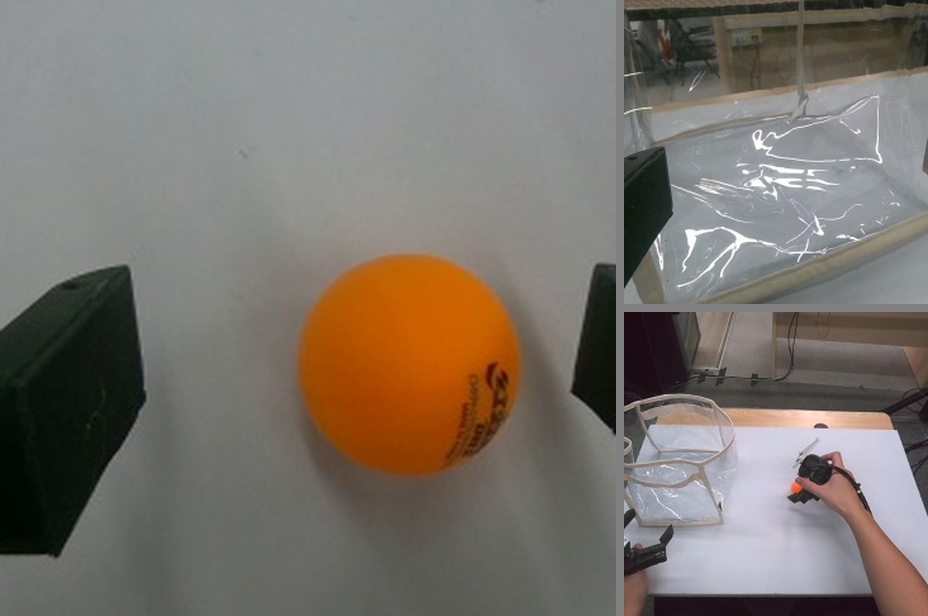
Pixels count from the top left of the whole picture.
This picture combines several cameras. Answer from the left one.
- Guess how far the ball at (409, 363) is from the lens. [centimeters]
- 8.7 cm.
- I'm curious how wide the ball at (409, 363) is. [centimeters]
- 3.8 cm.
